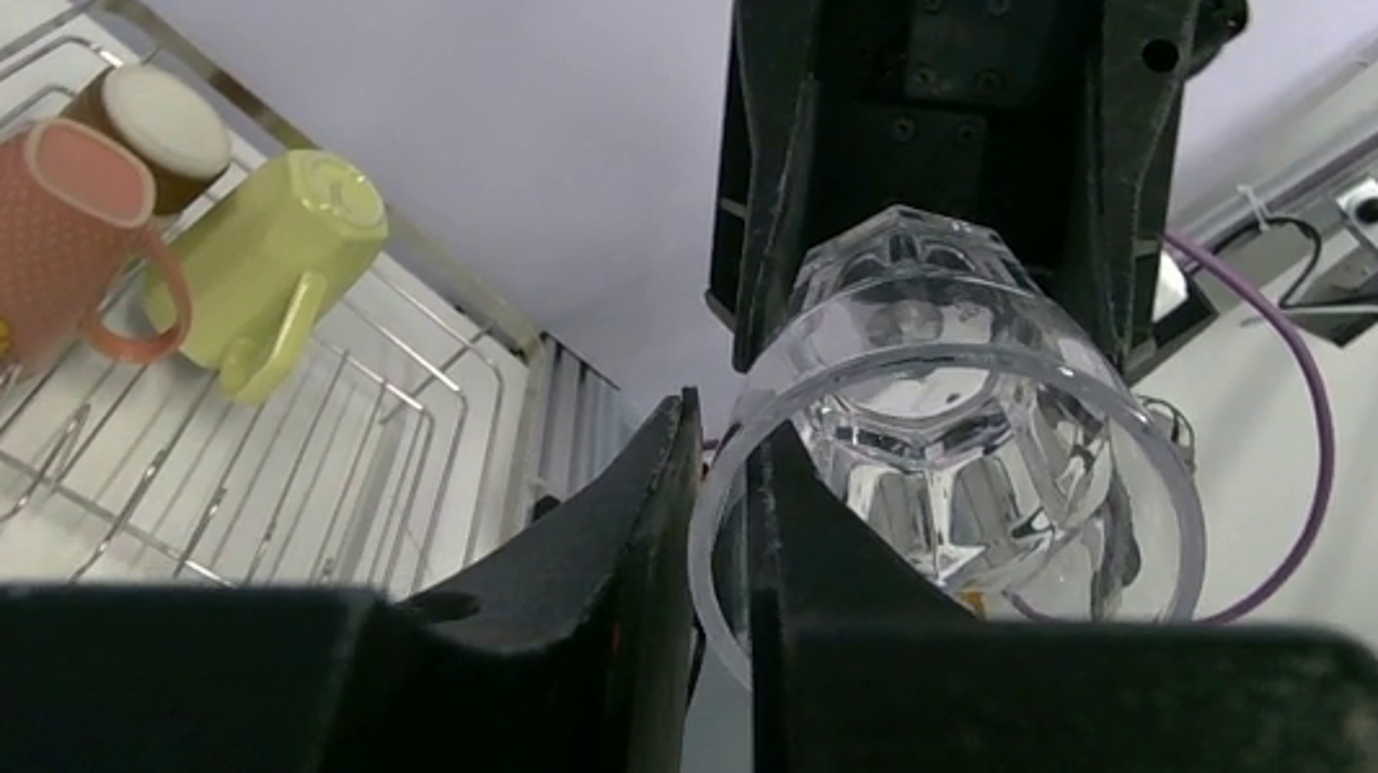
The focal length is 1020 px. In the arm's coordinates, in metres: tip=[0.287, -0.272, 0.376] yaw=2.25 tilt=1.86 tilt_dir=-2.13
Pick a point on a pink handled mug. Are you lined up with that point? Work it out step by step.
Pink handled mug: at (45, 226)
Spot straight below the gripper: (723, 419)
Gap right in the image ≈ -0.136 m
Gap up in the image ≈ 0.227 m
Image right, in the arm's axes = (cos(yaw), sin(yaw)) = (cos(2.25), sin(2.25)) = (-0.628, 0.778)
Image up, in the arm's axes = (-sin(yaw), cos(yaw)) = (-0.778, -0.628)
Move = gap right × image right + gap up × image up = -0.136 × (-0.628, 0.778) + 0.227 × (-0.778, -0.628) = (-0.091, -0.248) m
New position = tip + move = (0.287, -0.272) + (-0.091, -0.248) = (0.196, -0.520) m
Length of the move = √((-0.091)² + (-0.248)²) = 0.264 m
Lined up (within 0.02 m)? 0.264 ≥ 0.02, so no
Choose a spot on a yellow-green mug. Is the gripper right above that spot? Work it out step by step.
Yellow-green mug: at (280, 267)
Spot straight below the gripper: (723, 419)
Gap right in the image ≈ -0.067 m
Gap up in the image ≈ 0.329 m
Image right, in the arm's axes = (cos(yaw), sin(yaw)) = (cos(2.25), sin(2.25)) = (-0.628, 0.778)
Image up, in the arm's axes = (-sin(yaw), cos(yaw)) = (-0.778, -0.628)
Move = gap right × image right + gap up × image up = -0.067 × (-0.628, 0.778) + 0.329 × (-0.778, -0.628) = (-0.214, -0.259) m
New position = tip + move = (0.287, -0.272) + (-0.214, -0.259) = (0.073, -0.531) m
Length of the move = √((-0.214)² + (-0.259)²) = 0.336 m
Lined up (within 0.02 m)? 0.336 ≥ 0.02, so no
